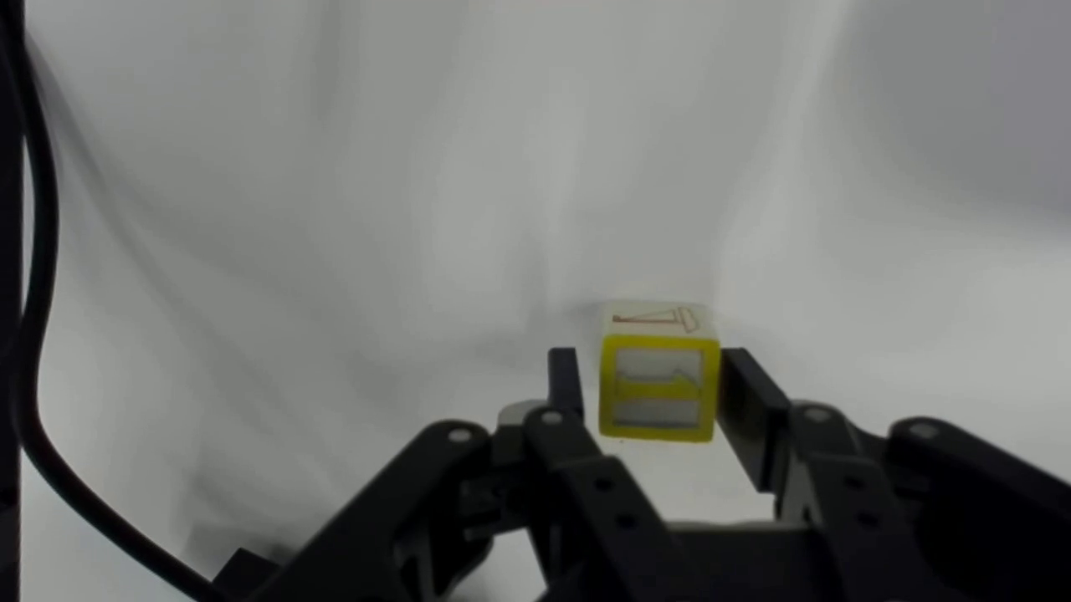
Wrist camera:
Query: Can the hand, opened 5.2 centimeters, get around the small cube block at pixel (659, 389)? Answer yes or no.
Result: yes
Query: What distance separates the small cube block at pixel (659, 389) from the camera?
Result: 6.2 inches
